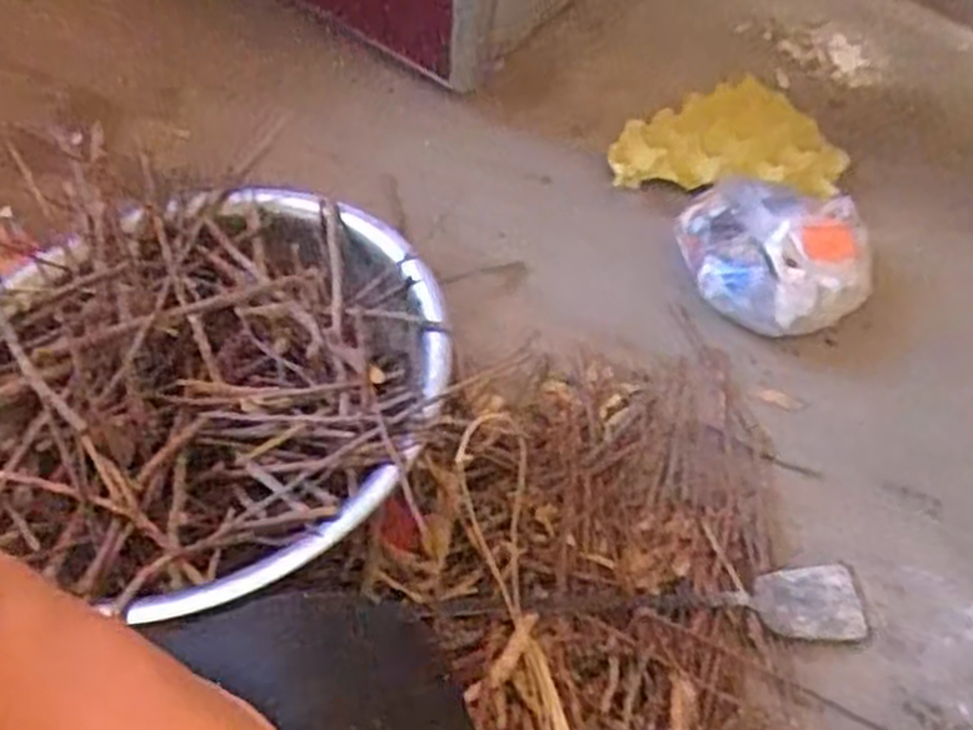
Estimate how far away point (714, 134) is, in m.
1.038
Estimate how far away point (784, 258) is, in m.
0.941
